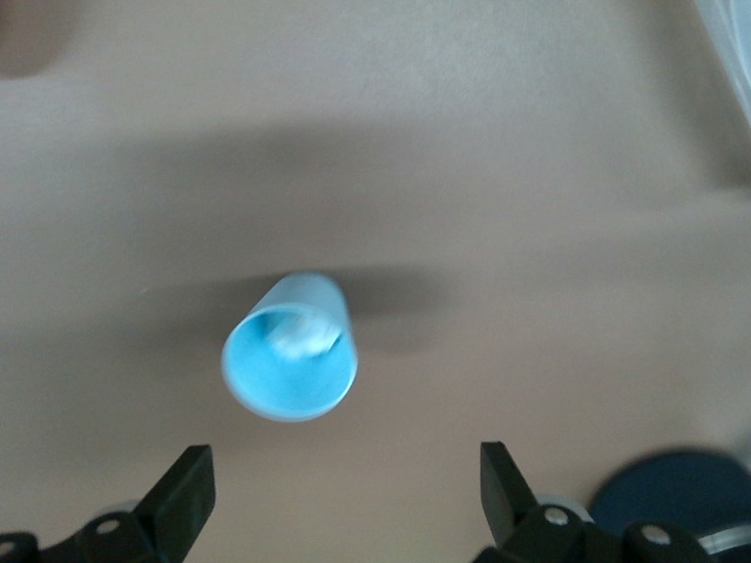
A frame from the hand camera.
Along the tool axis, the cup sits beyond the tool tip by 177 millimetres.
